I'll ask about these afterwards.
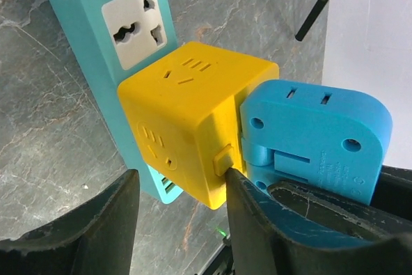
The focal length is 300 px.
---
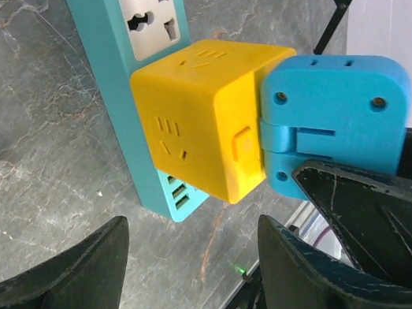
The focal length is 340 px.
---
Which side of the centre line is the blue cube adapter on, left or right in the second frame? Right
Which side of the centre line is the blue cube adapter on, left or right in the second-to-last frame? Right
